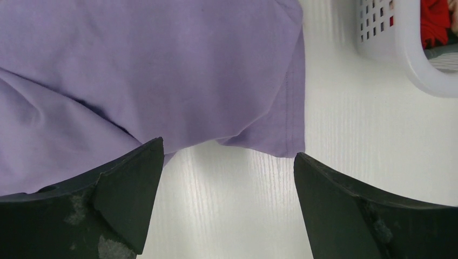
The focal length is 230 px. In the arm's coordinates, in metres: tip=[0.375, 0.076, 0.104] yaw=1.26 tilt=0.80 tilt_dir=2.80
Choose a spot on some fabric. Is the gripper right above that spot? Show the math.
Fabric: pixel (435, 16)
Where the gripper would land: (224, 140)
Gap right in the image: about 0.184 m
Gap up in the image: about 0.113 m
Image right, in the arm's axes = (cos(yaw), sin(yaw)) = (cos(1.26), sin(1.26)) = (0.306, 0.952)
Image up, in the arm's axes = (-sin(yaw), cos(yaw)) = (-0.952, 0.306)
Move = gap right * image right + gap up * image up = 0.184 * (0.306, 0.952) + 0.113 * (-0.952, 0.306) = (-0.051, 0.210) m
Target = tip + move = (0.375, 0.076) + (-0.051, 0.210) = (0.324, 0.286) m
Distance to move = sqrt((-0.051)^2 + 0.210^2) = 0.216 m
Lined up (within 0.02 m)? 0.216 >= 0.02, so no
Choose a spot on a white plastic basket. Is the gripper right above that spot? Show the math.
White plastic basket: pixel (388, 40)
Where the gripper would land: (224, 140)
Gap right in the image: about 0.127 m
Gap up in the image: about 0.085 m
Image right, in the arm's axes = (cos(yaw), sin(yaw)) = (cos(1.26), sin(1.26)) = (0.306, 0.952)
Image up, in the arm's axes = (-sin(yaw), cos(yaw)) = (-0.952, 0.306)
Move = gap right * image right + gap up * image up = 0.127 * (0.306, 0.952) + 0.085 * (-0.952, 0.306) = (-0.042, 0.147) m
Target = tip + move = (0.375, 0.076) + (-0.042, 0.147) = (0.333, 0.223) m
Distance to move = sqrt((-0.042)^2 + 0.147^2) = 0.153 m
Lined up (within 0.02 m)? 0.153 >= 0.02, so no
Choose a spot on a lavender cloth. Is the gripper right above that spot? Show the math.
Lavender cloth: pixel (100, 43)
Where the gripper would land: (224, 140)
Gap right in the image: about -0.097 m
Gap up in the image: about 0.081 m
Image right, in the arm's axes = (cos(yaw), sin(yaw)) = (cos(1.26), sin(1.26)) = (0.306, 0.952)
Image up, in the arm's axes = (-sin(yaw), cos(yaw)) = (-0.952, 0.306)
Move = gap right * image right + gap up * image up = -0.097 * (0.306, 0.952) + 0.081 * (-0.952, 0.306) = (-0.107, -0.068) m
Target = tip + move = (0.375, 0.076) + (-0.107, -0.068) = (0.268, 0.008) m
Distance to move = sqrt((-0.107)^2 + (-0.068)^2) = 0.127 m
Lined up (within 0.02 m)? 0.127 >= 0.02, so no
